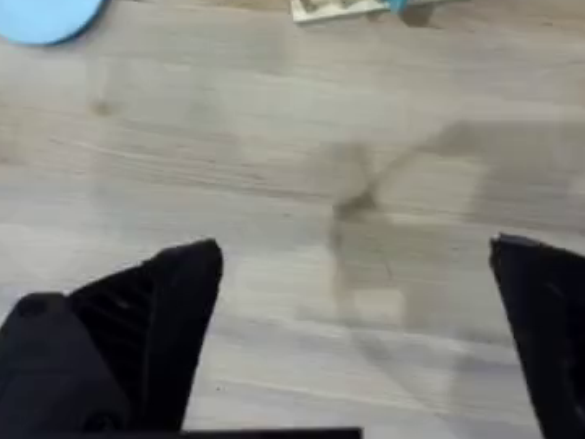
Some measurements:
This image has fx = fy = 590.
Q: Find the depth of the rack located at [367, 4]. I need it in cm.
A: I'd say 41.0 cm.
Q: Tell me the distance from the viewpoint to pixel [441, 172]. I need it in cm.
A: 42.6 cm from the camera.
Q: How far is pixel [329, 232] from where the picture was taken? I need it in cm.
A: That's 44.4 cm.
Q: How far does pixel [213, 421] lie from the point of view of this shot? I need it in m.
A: It's roughly 0.473 m from the lens.
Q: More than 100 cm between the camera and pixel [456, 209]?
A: Nope.
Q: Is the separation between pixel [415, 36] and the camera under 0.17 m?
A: Nope.
